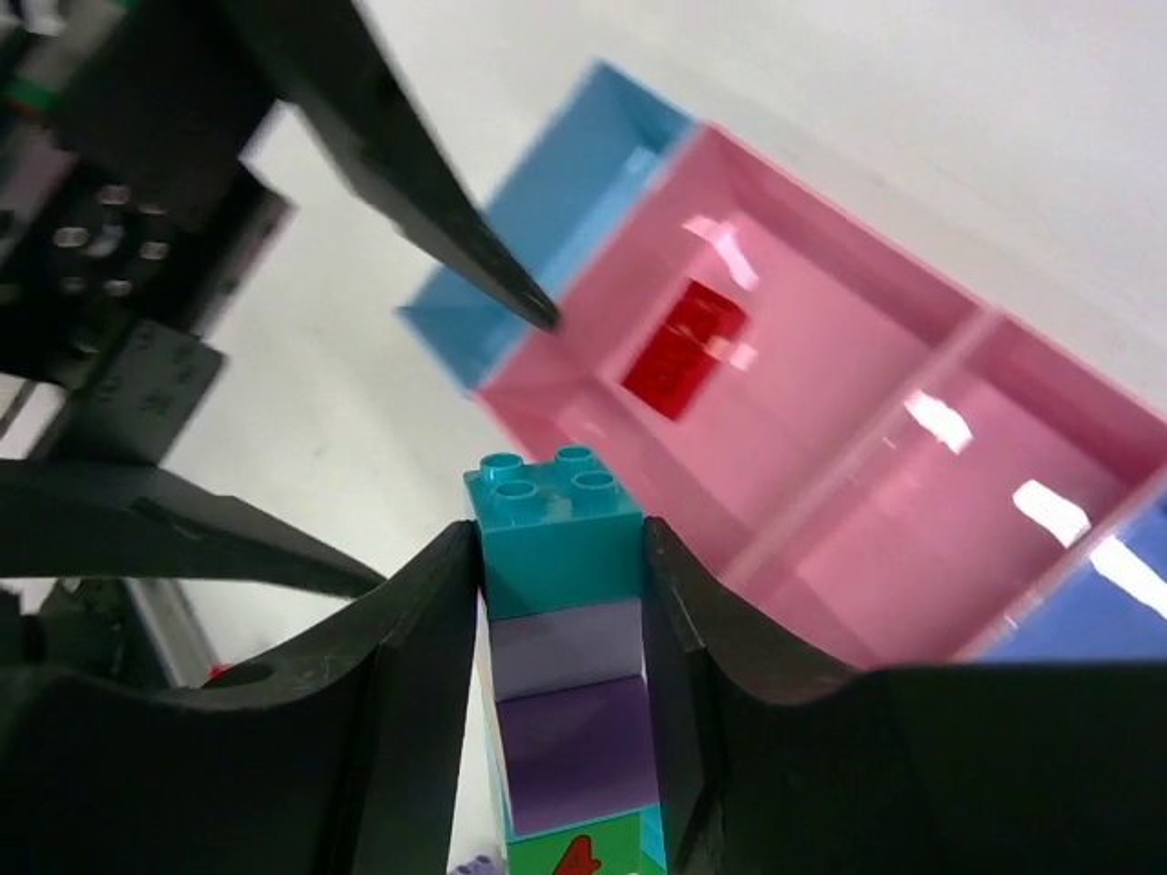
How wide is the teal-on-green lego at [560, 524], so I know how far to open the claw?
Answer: About 3.1 centimetres.
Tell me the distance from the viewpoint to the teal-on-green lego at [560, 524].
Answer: I'd say 13.5 centimetres.
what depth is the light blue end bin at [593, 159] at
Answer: Roughly 39.4 centimetres from the viewpoint.
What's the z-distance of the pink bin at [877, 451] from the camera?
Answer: 27.4 centimetres.
